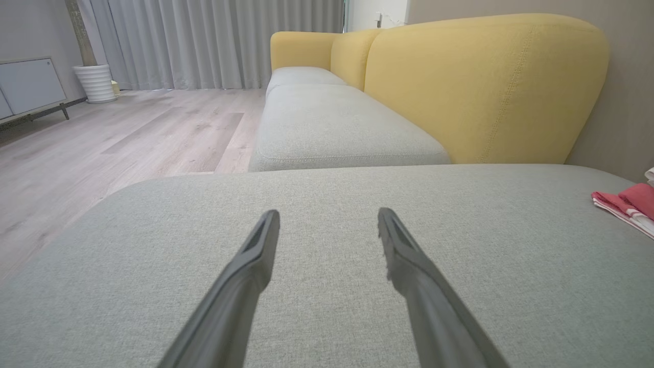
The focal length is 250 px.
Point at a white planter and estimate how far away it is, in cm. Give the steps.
Location: (95, 83)
Endpoints: (83, 88), (111, 76)
Size in the image = √((111 − 83)² + (88 − 76)²) = 30 px
Real size ≈ 30.2 cm
Distance from the camera = focal length × real size / size in the image = 250 × 30.2 / 30 = 251.7 cm
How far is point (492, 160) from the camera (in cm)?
66.8
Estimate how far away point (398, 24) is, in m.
1.760
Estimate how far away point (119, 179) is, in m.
1.187
